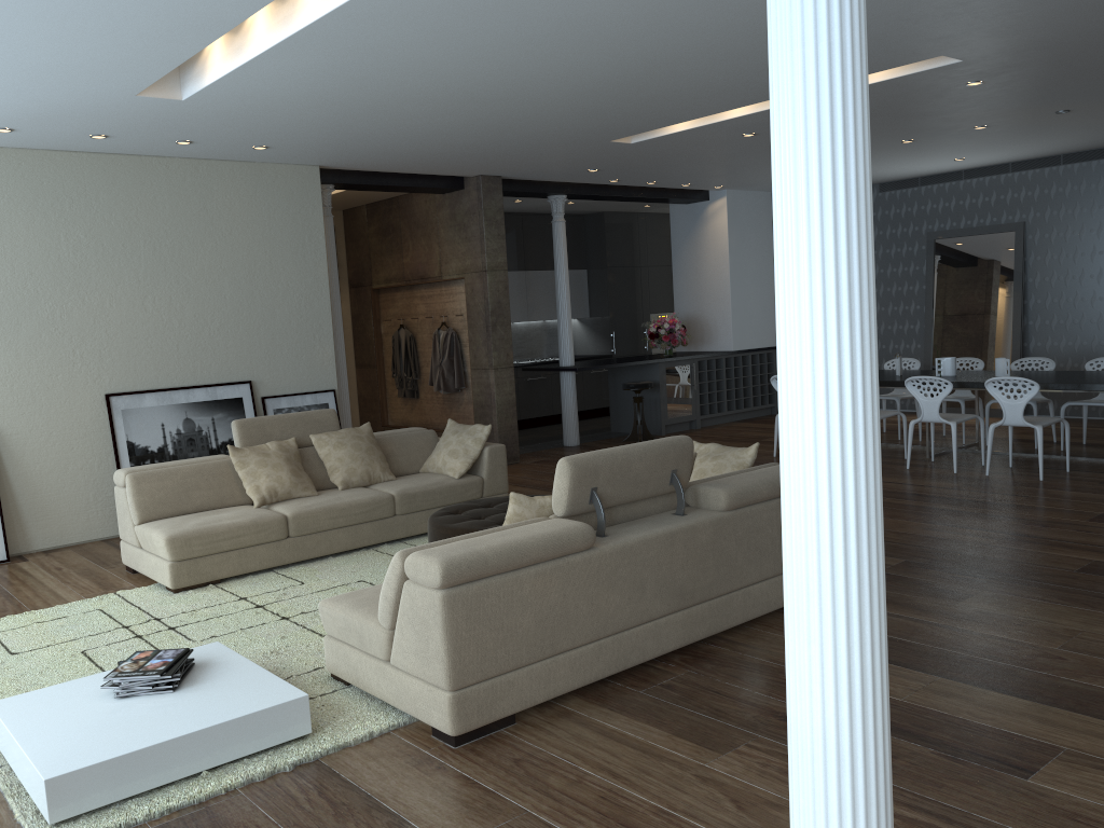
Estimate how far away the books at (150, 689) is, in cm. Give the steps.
Edge pixels: (114, 693), (178, 685)
Actual size ≈ 25.8 cm
Apparent size = √((178 - 114)² + (693 - 685)²) = 64 px
Focal length ≈ 960 px
Depth = focal length · actual size / apparent size = 960 · 25.8 / 64 = 387.0 cm
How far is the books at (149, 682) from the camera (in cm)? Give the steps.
Edge pixels: (104, 686), (194, 660)
Actual size ≈ 37.2 cm
Apparent size = √((194 - 104)² + (686 - 660)²) = 94 px
Depth = focal length · actual size / apparent size = 960 · 37.2 / 94 = 379.9 cm
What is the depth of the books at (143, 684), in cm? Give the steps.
Edge pixels: (101, 687), (194, 661)
Actual size ≈ 38.6 cm
Apparent size = √((194 - 101)² + (687 - 661)²) = 97 px
Depth = focal length · actual size / apparent size = 960 · 38.6 / 97 = 382.0 cm
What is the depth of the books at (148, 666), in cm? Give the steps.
Edge pixels: (109, 672), (186, 660)
Actual size ≈ 31.2 cm
Apparent size = √((186 - 109)² + (672 - 660)²) = 78 px
Depth = focal length · actual size / apparent size = 960 · 31.2 / 78 = 384.0 cm
